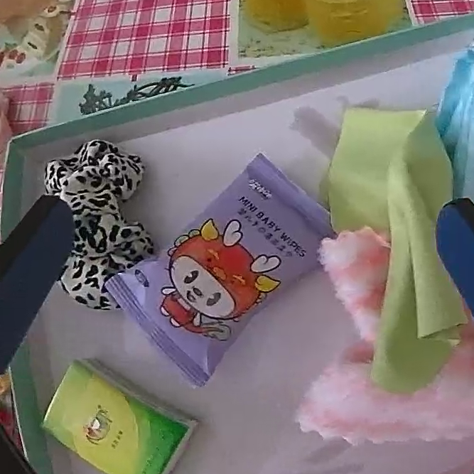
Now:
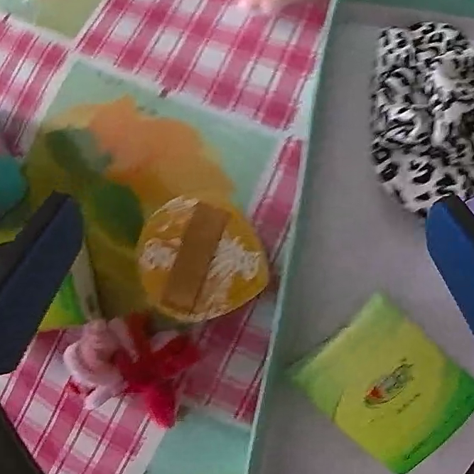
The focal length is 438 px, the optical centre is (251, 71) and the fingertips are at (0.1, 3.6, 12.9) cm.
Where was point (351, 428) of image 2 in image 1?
[90, 459]
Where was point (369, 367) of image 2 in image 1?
[79, 414]
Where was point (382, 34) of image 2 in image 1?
[45, 168]
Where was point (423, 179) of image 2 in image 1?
[78, 274]
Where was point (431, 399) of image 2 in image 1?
[133, 436]
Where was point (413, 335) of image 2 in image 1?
[100, 388]
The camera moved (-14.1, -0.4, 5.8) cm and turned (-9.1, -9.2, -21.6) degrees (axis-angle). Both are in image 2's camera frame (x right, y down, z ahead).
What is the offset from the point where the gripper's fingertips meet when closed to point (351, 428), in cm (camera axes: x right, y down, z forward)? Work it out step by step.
Same point in image 1: (90, 459)
Lens distortion: too large to triangulate
Estimated depth ≈ 11.2 cm
Right of the camera ≈ 3.5 cm
Down from the camera ≈ 12.5 cm
From the fingertips = (right, down, depth) - fingertips = (3.5, 12.5, 11.2) - (0.1, 3.6, 12.9) = (3.4, 8.9, -1.7) cm
Between the fingers? no
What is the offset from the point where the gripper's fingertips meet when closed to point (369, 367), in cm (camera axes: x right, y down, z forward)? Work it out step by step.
Same point in image 1: (79, 414)
Lens distortion: too large to triangulate
Estimated depth ≈ 12.1 cm
Right of the camera ≈ 4.0 cm
Down from the camera ≈ 10.1 cm
From the fingertips = (right, down, depth) - fingertips = (4.0, 10.1, 12.1) - (0.1, 3.6, 12.9) = (3.9, 6.5, -0.8) cm
Between the fingers? no
